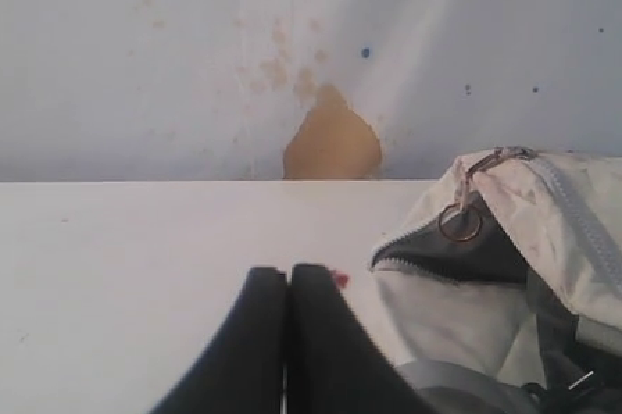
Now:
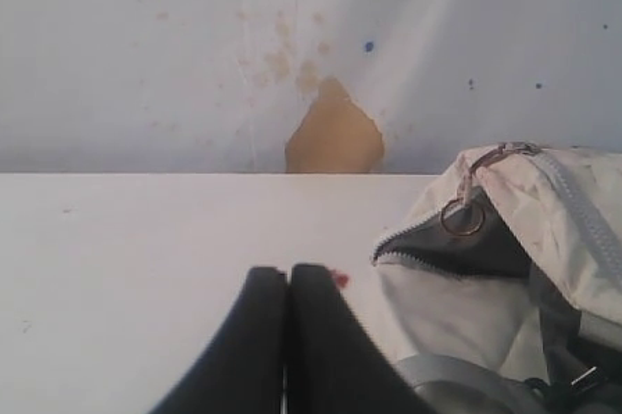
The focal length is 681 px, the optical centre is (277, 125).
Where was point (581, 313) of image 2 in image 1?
[578, 317]
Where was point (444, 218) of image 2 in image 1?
[442, 224]
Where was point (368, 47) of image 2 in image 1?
[365, 54]
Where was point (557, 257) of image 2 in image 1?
[554, 262]
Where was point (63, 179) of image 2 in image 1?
[61, 188]
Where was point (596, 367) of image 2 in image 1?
[593, 372]
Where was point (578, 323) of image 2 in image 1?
[575, 327]
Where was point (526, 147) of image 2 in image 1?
[522, 152]
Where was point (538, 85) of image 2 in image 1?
[534, 89]
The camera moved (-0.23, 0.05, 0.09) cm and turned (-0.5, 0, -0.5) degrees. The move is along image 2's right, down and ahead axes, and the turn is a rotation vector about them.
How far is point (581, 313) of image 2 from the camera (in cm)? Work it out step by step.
In image 1: (578, 317)
Lens distortion: small
With the camera's turn undone = (578, 317) rotated by (0.5, 0, 0.5) degrees = (576, 313)
Parallax in x = 576 − 581 = -5 px, too small to triangulate
Depth by eye ≈ 37.1 cm
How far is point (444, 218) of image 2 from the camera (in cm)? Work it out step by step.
In image 1: (442, 224)
Lens distortion: small
With the camera's turn undone = (442, 224) rotated by (0.5, 0, 0.5) degrees = (441, 219)
Parallax in x = 441 − 444 = -3 px, too small to triangulate
Depth by eye ≈ 48.7 cm
